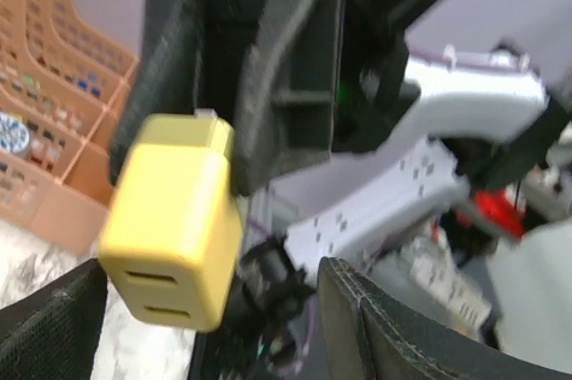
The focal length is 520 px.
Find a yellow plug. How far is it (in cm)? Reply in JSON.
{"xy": [170, 239], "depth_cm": 11.5}
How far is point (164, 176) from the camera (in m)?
0.125
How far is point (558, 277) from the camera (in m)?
2.564
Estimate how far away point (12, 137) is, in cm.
56.2
